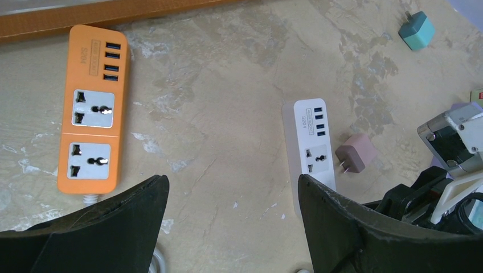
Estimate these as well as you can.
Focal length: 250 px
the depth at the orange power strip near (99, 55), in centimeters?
Looks like 23.0 cm.
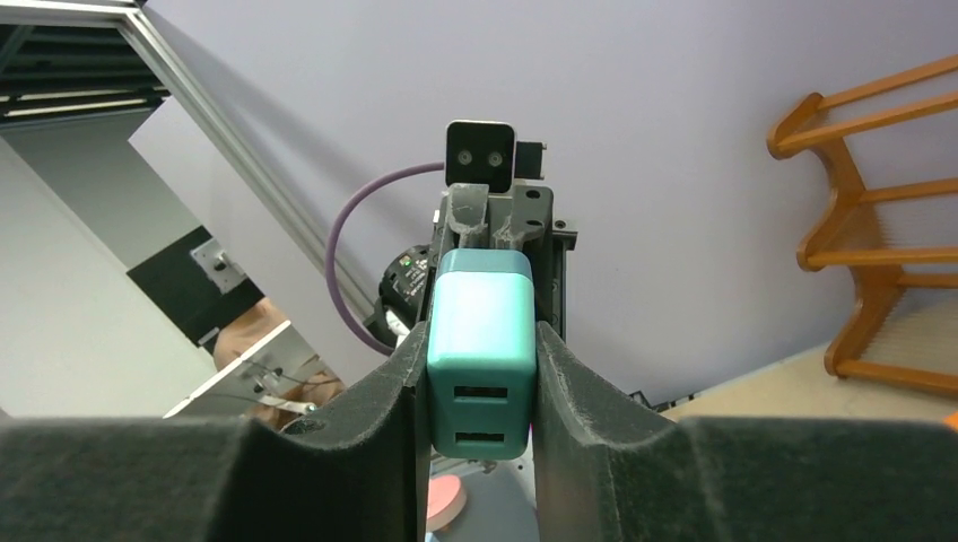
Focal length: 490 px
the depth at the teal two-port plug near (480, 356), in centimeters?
Looks like 11.2 cm.
